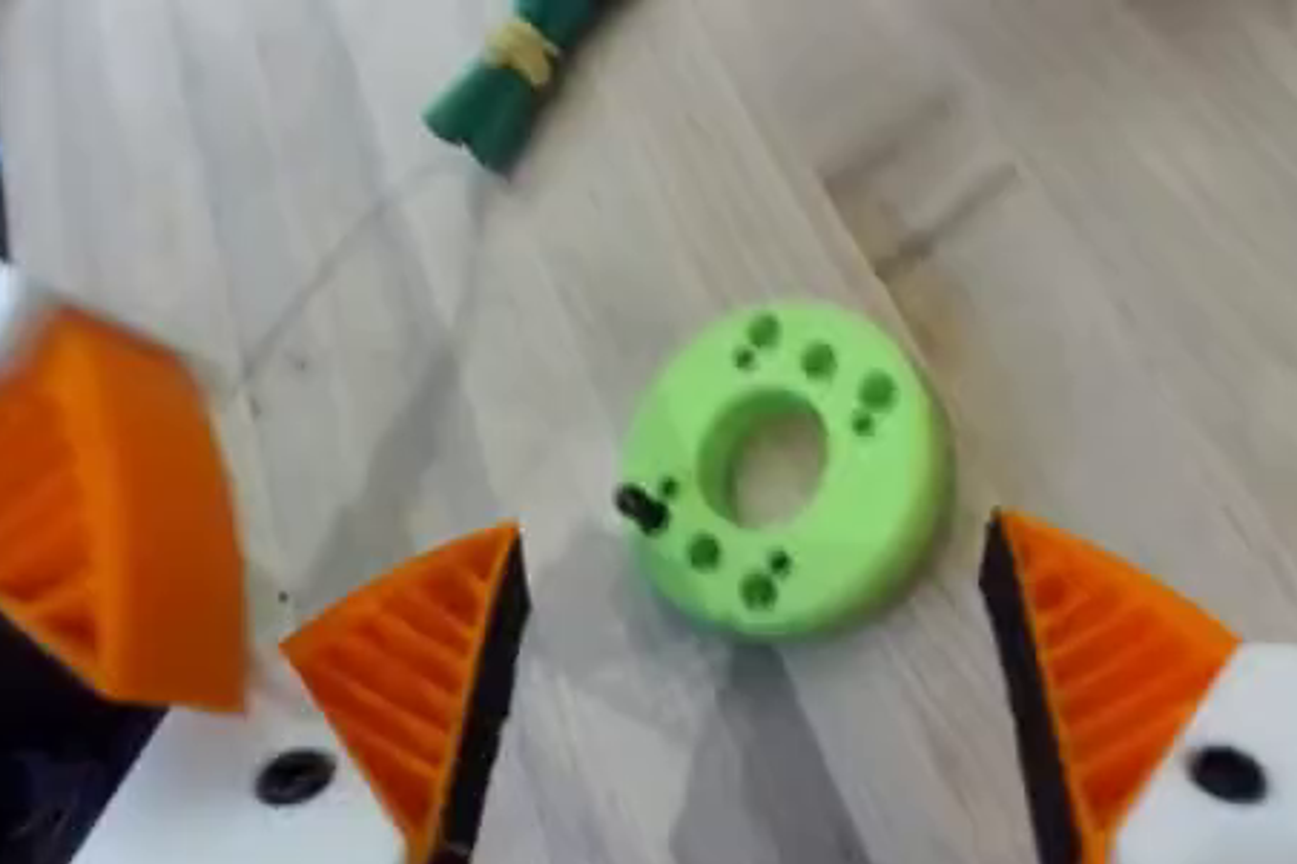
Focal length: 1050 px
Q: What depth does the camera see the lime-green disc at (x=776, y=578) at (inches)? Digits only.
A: 10.2
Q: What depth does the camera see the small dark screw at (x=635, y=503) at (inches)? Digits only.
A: 10.7
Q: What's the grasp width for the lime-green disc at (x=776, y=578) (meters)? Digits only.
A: 0.087
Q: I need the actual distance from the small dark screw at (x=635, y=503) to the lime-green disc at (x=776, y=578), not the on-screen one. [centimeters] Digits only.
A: 4.2
